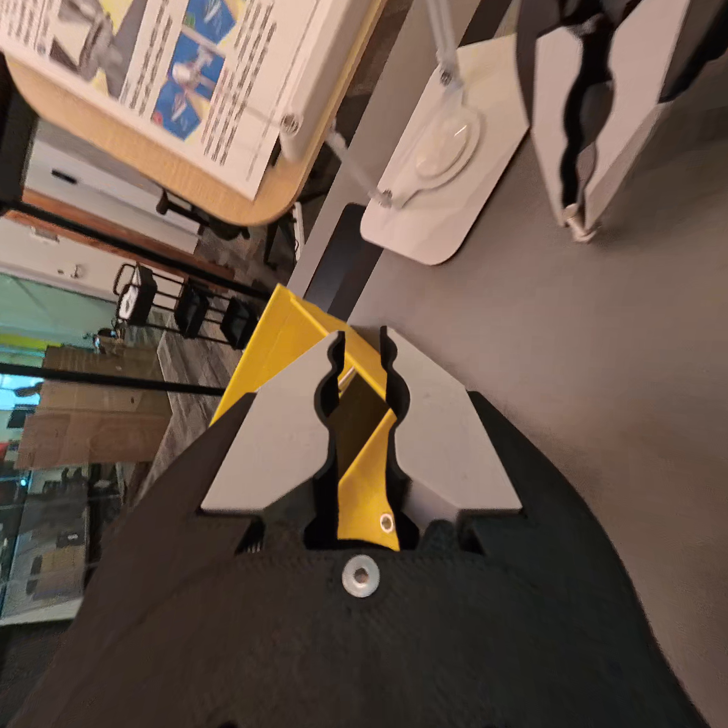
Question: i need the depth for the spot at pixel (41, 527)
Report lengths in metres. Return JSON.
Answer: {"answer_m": 3.577}

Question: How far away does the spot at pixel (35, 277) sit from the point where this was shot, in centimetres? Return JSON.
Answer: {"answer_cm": 286.2}

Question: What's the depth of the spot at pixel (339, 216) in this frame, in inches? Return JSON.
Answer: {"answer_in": 17.9}

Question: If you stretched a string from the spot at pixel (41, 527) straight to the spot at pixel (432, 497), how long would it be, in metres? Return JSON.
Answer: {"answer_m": 5.503}

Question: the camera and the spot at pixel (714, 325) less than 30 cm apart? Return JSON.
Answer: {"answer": true}

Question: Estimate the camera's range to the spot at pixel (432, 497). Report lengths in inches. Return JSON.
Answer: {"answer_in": 2.6}

